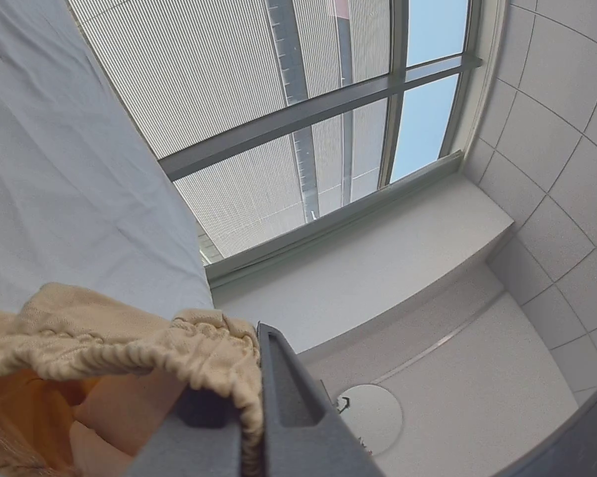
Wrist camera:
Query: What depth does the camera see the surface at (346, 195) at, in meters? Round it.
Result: 2.28 m.
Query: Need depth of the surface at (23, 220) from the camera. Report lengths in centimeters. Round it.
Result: 25 cm.
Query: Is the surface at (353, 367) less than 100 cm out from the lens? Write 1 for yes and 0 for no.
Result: 0
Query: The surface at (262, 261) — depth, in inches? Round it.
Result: 83 in.
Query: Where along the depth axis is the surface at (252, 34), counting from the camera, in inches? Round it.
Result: 39 in.
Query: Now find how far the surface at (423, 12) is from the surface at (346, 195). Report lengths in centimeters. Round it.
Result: 155 cm.
